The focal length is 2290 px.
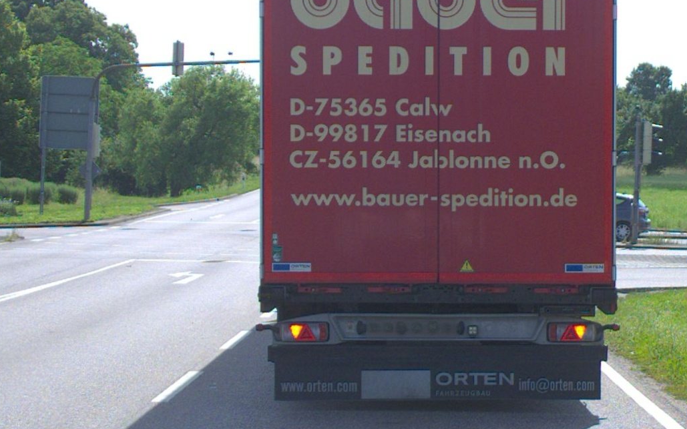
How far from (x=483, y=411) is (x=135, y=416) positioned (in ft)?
8.33

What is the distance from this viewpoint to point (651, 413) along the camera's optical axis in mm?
16580

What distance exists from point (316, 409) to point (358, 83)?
2405 millimetres

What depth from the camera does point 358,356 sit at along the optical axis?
1618 cm

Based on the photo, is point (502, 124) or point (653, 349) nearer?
point (502, 124)

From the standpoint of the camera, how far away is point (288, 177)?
633 inches

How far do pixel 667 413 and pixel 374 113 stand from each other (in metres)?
3.10

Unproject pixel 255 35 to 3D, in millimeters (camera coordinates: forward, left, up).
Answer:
(16127, 619, 1246)

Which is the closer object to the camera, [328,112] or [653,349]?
[328,112]

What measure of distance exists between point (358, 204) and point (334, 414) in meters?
1.52

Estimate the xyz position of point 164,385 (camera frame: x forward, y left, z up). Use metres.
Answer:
(18.51, 1.44, -1.37)

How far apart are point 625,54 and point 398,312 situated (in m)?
3.44

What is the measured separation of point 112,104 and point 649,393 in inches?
2423

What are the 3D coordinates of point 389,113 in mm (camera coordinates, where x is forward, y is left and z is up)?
(16060, -325, 706)

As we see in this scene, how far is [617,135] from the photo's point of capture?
721 inches

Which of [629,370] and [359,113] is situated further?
[629,370]

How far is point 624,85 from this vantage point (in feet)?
51.6

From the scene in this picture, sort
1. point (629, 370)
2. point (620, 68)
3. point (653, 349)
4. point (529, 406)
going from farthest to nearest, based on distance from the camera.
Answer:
point (653, 349), point (629, 370), point (529, 406), point (620, 68)

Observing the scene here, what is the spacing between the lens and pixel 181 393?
17.7m

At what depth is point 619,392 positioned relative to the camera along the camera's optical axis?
60.1 ft

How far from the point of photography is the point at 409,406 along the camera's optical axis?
54.2 feet

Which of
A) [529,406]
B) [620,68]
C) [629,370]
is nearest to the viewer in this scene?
[620,68]

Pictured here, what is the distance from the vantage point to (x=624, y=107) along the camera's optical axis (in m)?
15.7
